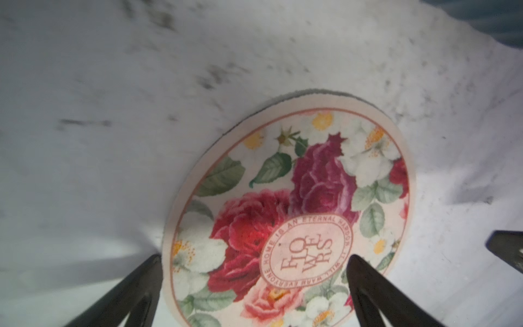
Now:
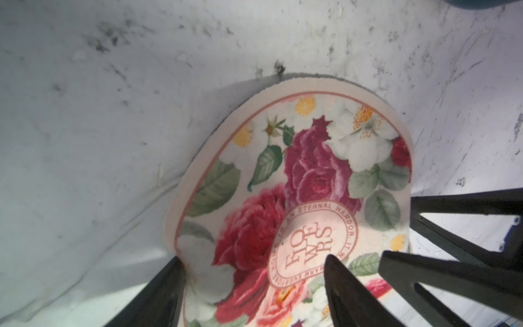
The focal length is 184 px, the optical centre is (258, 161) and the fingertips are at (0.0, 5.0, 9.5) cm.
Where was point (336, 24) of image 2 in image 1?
[394, 60]
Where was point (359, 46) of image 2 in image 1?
[412, 79]
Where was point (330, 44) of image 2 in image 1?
[387, 78]
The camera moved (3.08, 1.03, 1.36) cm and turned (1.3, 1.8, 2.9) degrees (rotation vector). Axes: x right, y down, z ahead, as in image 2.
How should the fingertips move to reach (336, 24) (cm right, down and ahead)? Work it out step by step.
Match in image 1: (394, 60)
Lens distortion: small
Without the rotation = (394, 60) rotated by (-1.3, -1.8, -2.9) degrees = (379, 61)
Shift in x = 379 - 336 = 43 px
Pixels from centre = 379 - 258 = 121 px
Depth = (focal length × move right - pixels from centre × move ahead) / shift = (184 × 3.08 - 121 × 1.36) / 43 = (566.72 - 164.56) / 43 = 402.16 / 43 = 9.4 cm
Right of the camera ≈ 4.0 cm
Down from the camera ≈ -6.5 cm
From the fingertips = (right, down, depth) - fingertips = (4.0, -6.5, 9.4) - (0.0, 5.0, 9.5) = (4.0, -11.5, -0.1) cm
Between the fingers? no
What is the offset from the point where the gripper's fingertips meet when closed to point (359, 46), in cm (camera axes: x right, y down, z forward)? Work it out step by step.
Match in image 1: (412, 79)
Lens distortion: small
Without the rotation = (412, 79) rotated by (-1.3, -1.8, -2.9) degrees = (397, 79)
Shift in x = 397 - 359 = 38 px
Pixels from centre = 397 - 258 = 139 px
Depth = (focal length × move right - pixels from centre × move ahead) / shift = (184 × 3.08 - 139 × 1.36) / 38 = (566.72 - 189.04) / 38 = 377.68 / 38 = 9.9 cm
Right of the camera ≈ 5.5 cm
Down from the camera ≈ -5.8 cm
From the fingertips = (right, down, depth) - fingertips = (5.5, -5.8, 9.9) - (0.0, 5.0, 9.5) = (5.5, -10.8, 0.4) cm
Between the fingers? no
